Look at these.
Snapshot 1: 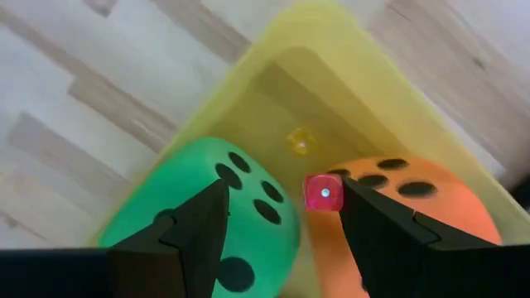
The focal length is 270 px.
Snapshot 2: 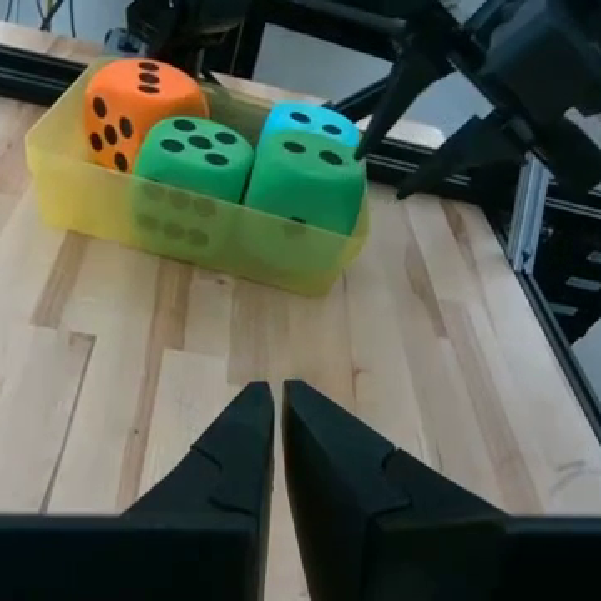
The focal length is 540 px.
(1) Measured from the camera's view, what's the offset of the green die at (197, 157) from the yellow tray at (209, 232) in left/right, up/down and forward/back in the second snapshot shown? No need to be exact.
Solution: 7 millimeters to the left, then 50 millimeters up, then 19 millimeters back
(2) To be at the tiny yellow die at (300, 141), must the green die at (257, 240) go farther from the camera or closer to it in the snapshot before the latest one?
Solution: farther
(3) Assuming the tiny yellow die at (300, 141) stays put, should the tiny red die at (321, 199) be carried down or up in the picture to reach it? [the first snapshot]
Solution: up
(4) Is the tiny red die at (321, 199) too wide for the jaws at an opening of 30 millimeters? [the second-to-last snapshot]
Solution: no
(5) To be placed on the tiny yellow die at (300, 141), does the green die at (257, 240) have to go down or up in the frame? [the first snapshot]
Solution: up
